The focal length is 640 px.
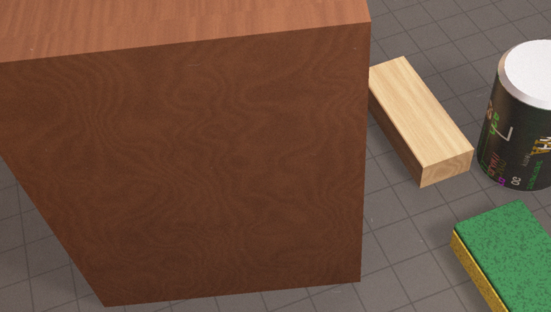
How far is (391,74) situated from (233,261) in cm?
24.4

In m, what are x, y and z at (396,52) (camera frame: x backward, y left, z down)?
(-0.656, -0.124, -0.106)

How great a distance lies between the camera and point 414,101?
57.0 centimetres

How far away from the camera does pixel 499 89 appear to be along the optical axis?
1.581 ft

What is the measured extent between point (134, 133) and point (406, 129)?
0.919ft

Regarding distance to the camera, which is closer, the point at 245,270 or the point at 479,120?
the point at 245,270

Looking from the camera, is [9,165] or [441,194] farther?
[441,194]

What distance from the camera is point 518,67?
1.567ft

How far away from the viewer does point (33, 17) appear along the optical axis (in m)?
0.320

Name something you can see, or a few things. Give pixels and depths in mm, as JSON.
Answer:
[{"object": "block", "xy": [416, 123], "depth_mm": 554}]

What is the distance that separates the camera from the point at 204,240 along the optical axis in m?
0.436

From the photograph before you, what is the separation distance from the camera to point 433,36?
26.25 inches

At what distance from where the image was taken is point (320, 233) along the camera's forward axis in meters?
0.439

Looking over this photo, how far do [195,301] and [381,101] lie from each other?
23.9cm

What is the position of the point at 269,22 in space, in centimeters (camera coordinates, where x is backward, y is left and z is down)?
(-30.1, 0.3, -6.3)

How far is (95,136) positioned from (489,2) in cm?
50.3

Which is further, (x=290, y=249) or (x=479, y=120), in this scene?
(x=479, y=120)

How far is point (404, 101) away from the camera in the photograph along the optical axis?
57.1 centimetres
